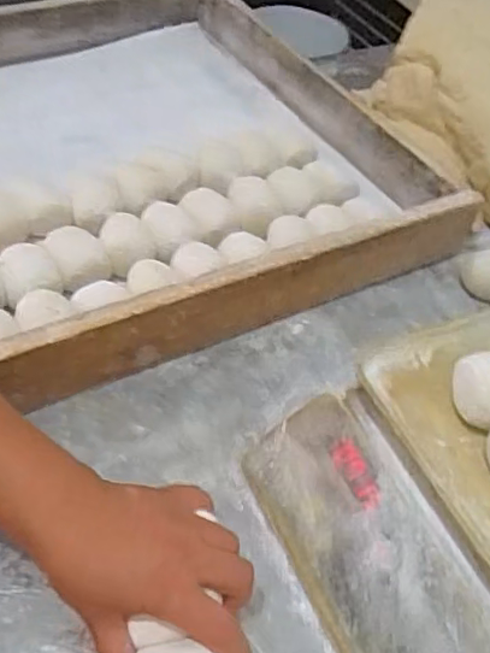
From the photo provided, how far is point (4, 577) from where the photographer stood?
1.456 ft

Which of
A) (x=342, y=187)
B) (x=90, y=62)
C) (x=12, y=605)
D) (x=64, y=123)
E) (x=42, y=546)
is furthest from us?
(x=90, y=62)

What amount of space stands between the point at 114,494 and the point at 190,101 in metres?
0.60

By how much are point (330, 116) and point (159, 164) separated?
0.764 feet

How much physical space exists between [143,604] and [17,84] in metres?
0.71

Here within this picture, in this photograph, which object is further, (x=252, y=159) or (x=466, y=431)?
(x=252, y=159)

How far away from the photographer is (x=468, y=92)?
0.74 metres

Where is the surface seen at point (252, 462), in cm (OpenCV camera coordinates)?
(0.5, 10.1, 50.7)

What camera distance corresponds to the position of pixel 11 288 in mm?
556

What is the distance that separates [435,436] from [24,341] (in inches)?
11.48

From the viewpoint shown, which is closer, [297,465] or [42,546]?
[42,546]

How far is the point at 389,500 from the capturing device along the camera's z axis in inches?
17.42

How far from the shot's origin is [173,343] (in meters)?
0.57

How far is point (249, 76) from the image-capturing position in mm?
909

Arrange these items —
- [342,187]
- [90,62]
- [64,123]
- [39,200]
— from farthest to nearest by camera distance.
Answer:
[90,62], [64,123], [342,187], [39,200]

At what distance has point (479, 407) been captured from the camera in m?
0.43

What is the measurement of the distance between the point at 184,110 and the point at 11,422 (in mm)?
570

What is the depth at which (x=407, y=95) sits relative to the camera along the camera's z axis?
0.79 meters

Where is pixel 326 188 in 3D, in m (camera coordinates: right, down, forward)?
(0.084, -0.144, 0.705)

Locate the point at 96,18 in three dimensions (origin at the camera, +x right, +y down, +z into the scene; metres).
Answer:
(-0.205, -0.424, 0.920)

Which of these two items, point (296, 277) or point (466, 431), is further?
point (296, 277)

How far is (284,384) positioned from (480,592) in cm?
23.7

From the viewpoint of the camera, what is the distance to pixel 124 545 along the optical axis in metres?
0.38
